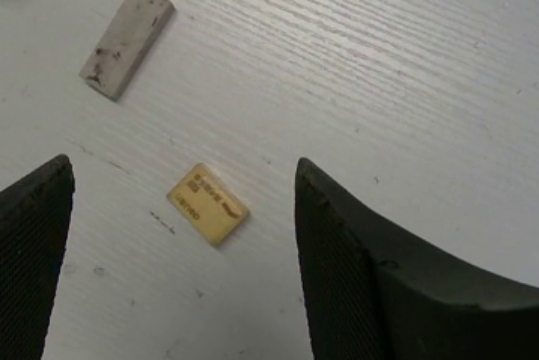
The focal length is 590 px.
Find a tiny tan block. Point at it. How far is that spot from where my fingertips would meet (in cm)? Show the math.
Where the fingertips would meet: pixel (181, 171), depth ≈ 14.9 cm
Tiny tan block: pixel (200, 195), depth ≈ 26.9 cm
Forward = object depth - fingertip depth = 26.9 - 14.9 = 12.0 cm
Right of the fingertips ≈ 0.4 cm
Down from the fingertips ≈ 2.4 cm
Total distance = sqrt(forward^2 + right^2 + down^2) = sqrt(12.0^2 + 0.4^2 + 2.4^2) = 12.2 cm
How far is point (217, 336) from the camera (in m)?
0.275
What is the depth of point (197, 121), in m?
0.284
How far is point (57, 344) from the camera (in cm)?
28.9
